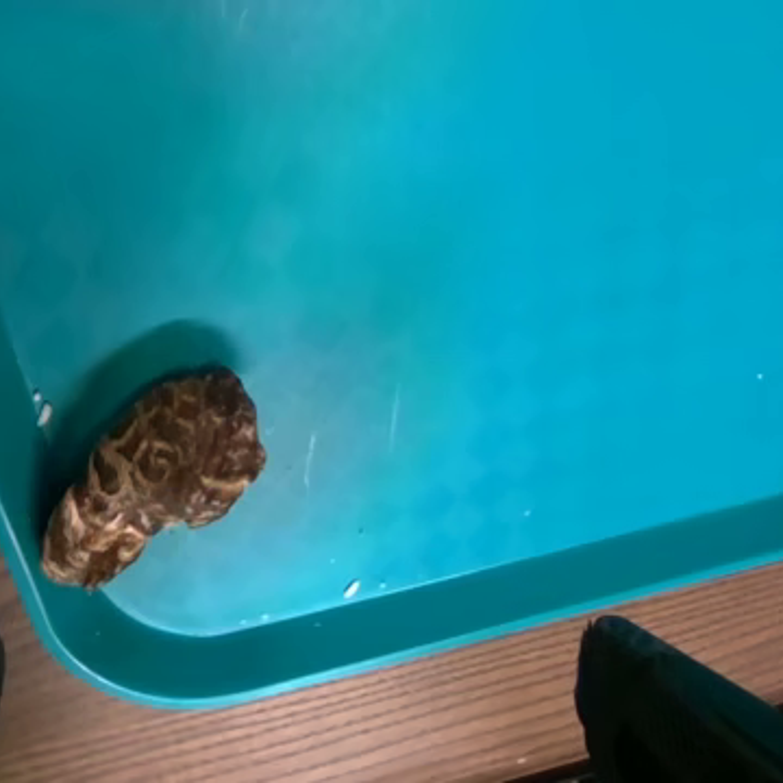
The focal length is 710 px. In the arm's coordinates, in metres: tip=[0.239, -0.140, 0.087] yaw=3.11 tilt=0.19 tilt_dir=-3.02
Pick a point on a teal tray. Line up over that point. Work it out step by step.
Teal tray: at (512, 218)
Where the gripper would land: (230, 413)
Error right in the image ~ 0.075 m
Error up in the image ~ 0.036 m
Image right, in the arm's axes = (cos(yaw), sin(yaw)) = (cos(3.11), sin(3.11)) = (-1.000, 0.032)
Image up, in the arm's axes = (-sin(yaw), cos(yaw)) = (-0.032, -1.000)
Move = error right * image right + error up * image up = 0.075 * (-1.000, 0.032) + 0.036 * (-0.032, -1.000) = (-0.076, -0.034) m
New position = tip + move = (0.239, -0.140) + (-0.076, -0.034) = (0.163, -0.174) m
Distance to move = sqrt((-0.076)**2 + (-0.034)**2) = 0.083 m
Lined up before moving (within 0.02 m)? 0.083 >= 0.02, so no
